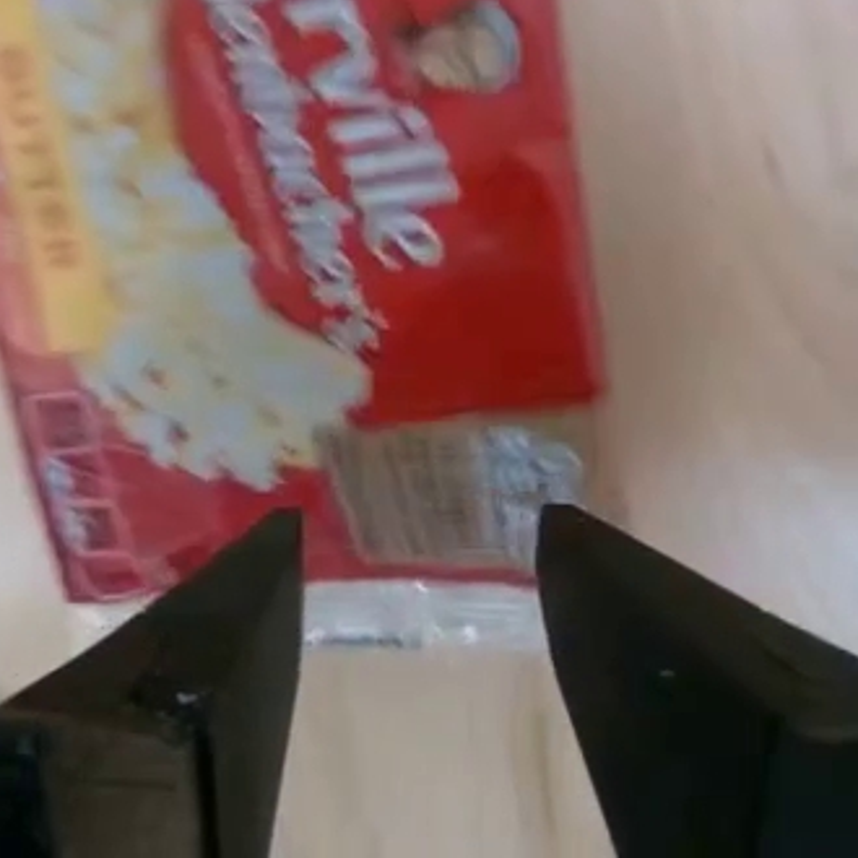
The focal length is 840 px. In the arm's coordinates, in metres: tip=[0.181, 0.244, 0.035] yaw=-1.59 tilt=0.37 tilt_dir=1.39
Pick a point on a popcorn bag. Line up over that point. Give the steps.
Popcorn bag: pixel (248, 105)
Where the gripper would land: (463, 466)
Offset right in the picture: about -0.035 m
Offset up in the picture: about 0.053 m
Picture right, in the arm's axes = (cos(yaw), sin(yaw)) = (cos(-1.59), sin(-1.59)) = (-0.019, -1.000)
Picture up, in the arm's axes = (-sin(yaw), cos(yaw)) = (1.000, -0.019)
Move = offset right * picture right + offset up * picture up = -0.035 * (-0.019, -1.000) + 0.053 * (1.000, -0.019) = (0.054, 0.034) m
Target = tip + move = (0.181, 0.244) + (0.054, 0.034) = (0.235, 0.278) m
Length of the move = sqrt(0.054^2 + 0.034^2) = 0.064 m
Lined up before the move (within 0.02 m)? 0.064 >= 0.02, so no
